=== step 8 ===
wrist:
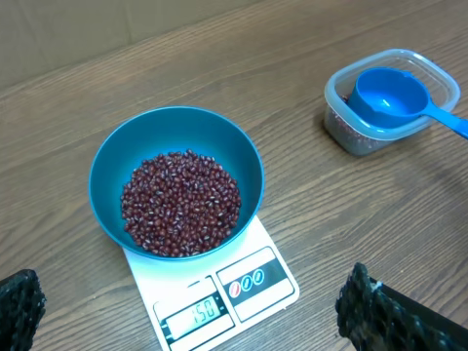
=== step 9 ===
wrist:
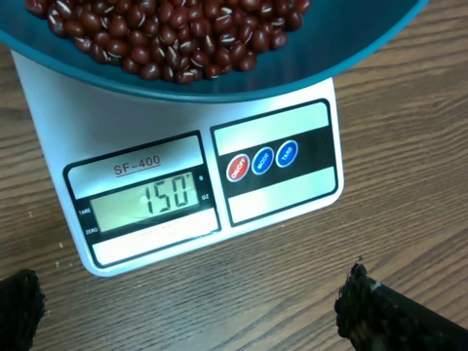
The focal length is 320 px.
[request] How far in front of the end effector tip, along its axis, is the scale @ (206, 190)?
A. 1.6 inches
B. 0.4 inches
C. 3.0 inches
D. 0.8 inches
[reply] C
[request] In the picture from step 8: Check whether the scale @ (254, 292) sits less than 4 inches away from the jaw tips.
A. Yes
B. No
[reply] B
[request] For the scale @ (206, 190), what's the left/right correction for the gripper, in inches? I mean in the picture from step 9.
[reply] 0.2 inches right
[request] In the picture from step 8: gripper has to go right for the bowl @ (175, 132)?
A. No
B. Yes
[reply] A
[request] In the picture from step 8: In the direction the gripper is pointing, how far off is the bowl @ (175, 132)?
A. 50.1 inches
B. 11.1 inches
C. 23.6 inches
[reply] B
